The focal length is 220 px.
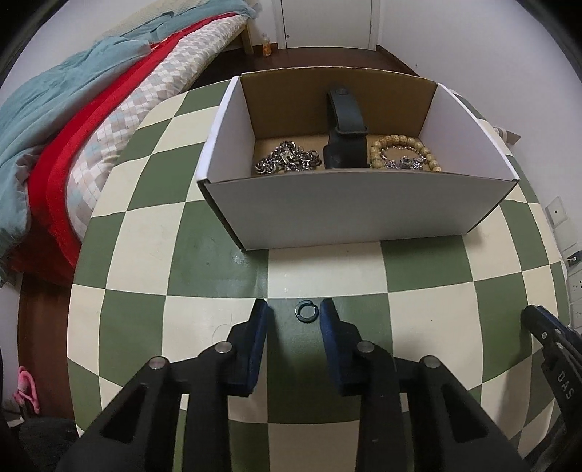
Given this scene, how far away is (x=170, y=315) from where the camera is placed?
0.13 meters

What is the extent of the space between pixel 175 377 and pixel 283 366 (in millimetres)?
68

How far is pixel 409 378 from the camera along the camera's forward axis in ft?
0.21

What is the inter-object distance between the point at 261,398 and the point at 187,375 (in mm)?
63

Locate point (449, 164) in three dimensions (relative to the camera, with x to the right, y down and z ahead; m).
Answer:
(0.130, -0.068, 0.143)

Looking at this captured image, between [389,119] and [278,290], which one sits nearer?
[278,290]

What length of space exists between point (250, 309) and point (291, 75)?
175 mm

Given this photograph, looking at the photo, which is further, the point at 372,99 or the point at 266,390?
the point at 372,99

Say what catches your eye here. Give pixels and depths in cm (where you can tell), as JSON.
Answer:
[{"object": "small dark ring", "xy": [304, 309]}, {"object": "wooden bead bracelet", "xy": [404, 152]}, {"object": "black watch strap", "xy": [346, 130], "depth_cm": 13.0}, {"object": "silver chain", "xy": [287, 161]}, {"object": "white cardboard box", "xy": [349, 214], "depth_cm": 11.5}]

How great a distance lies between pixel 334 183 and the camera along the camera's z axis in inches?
3.64

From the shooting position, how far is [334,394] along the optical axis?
10.7 centimetres

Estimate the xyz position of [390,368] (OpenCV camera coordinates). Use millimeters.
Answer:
(34, 43, 65)

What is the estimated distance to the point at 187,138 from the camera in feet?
0.69

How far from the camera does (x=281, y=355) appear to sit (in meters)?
0.12

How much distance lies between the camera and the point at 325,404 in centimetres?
10.4

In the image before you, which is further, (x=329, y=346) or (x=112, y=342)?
(x=112, y=342)

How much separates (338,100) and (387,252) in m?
0.11

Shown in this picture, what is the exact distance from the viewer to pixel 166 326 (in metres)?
0.13
